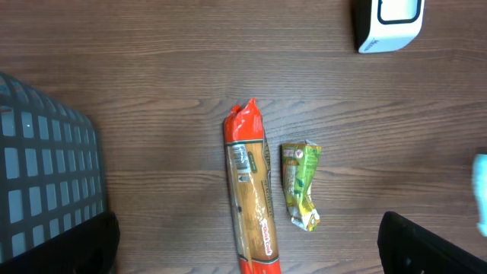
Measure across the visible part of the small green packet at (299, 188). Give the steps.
Real size ≈ 13.0 cm
Edge pixels: (299, 226), (301, 143)
Apparent size = √((301 − 299)² + (226 − 143)²) = 83 px
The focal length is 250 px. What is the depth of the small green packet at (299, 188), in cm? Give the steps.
Depth = focal length × real size / apparent size = 250 × 13.0 / 83 = 39.2 cm
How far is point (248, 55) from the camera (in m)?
0.443
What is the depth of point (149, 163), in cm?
41.7
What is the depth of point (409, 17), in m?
0.397
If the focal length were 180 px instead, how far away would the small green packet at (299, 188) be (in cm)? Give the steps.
Depth = focal length × real size / apparent size = 180 × 13.0 / 83 = 28.2 cm
